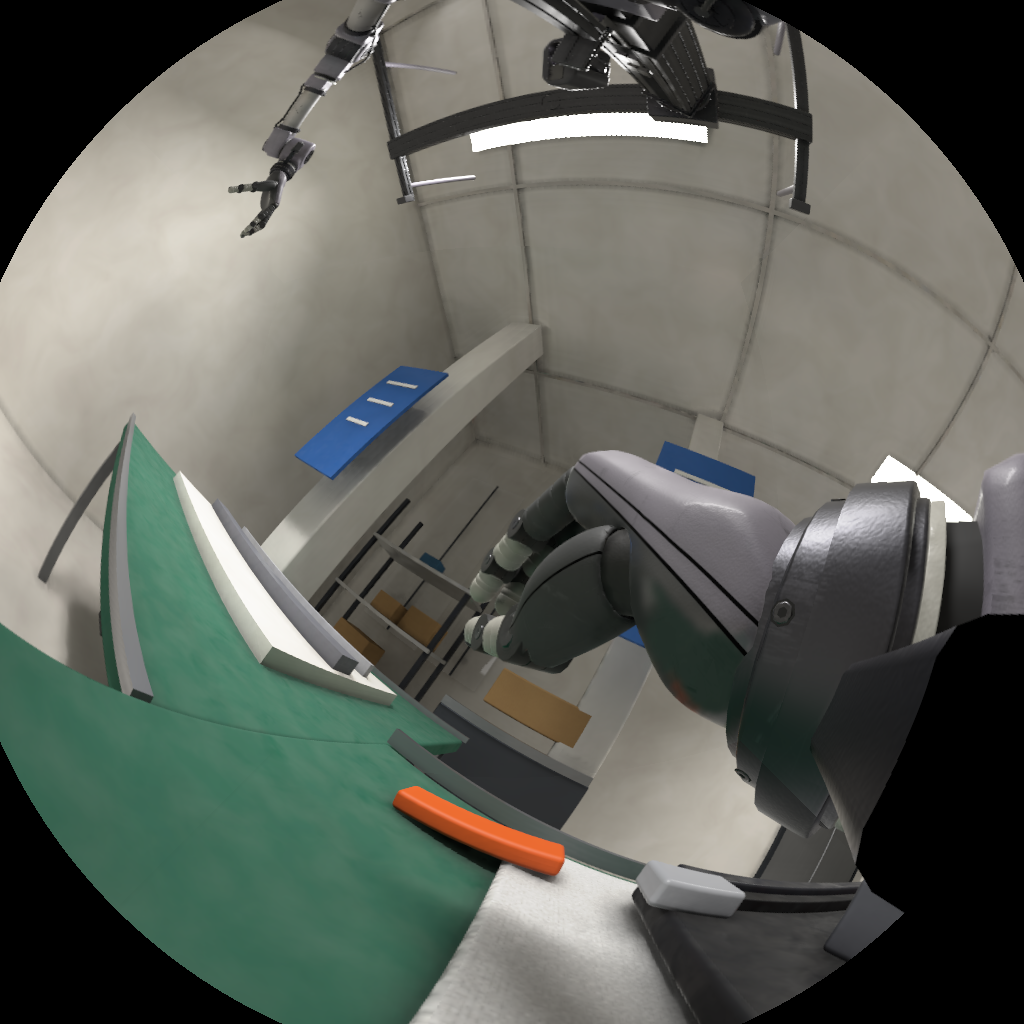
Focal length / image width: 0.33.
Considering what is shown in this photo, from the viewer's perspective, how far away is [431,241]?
230.9 centimetres

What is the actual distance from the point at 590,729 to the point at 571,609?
4.683 ft

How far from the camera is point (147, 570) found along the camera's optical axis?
26.6 cm

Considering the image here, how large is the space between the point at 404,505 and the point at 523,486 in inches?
55.13

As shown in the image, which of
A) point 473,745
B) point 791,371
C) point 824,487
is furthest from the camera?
point 824,487

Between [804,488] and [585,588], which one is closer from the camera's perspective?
[585,588]

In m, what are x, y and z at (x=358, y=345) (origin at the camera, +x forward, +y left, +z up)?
(2.316, 1.242, 1.347)

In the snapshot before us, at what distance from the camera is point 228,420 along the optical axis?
163.3cm

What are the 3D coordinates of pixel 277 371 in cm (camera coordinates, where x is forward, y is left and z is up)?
(182.0, 163.4, 97.9)

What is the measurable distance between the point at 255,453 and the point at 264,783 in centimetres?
249.8

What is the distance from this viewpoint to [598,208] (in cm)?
153.5

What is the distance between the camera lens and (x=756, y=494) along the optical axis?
2.51m

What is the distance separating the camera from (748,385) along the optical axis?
1.91 m

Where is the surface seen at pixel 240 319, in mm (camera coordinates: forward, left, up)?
(1406, 1724, 1222)

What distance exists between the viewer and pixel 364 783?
9.89 inches

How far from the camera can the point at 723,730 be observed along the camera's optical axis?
195.7cm

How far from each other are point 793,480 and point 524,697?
2.70 metres

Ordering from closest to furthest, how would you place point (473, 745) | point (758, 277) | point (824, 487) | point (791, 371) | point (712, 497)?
point (712, 497)
point (473, 745)
point (758, 277)
point (791, 371)
point (824, 487)

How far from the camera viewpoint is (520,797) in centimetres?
95.9

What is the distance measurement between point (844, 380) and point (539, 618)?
107.12 inches

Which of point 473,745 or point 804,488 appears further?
point 804,488

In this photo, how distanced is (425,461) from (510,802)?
179.3 cm
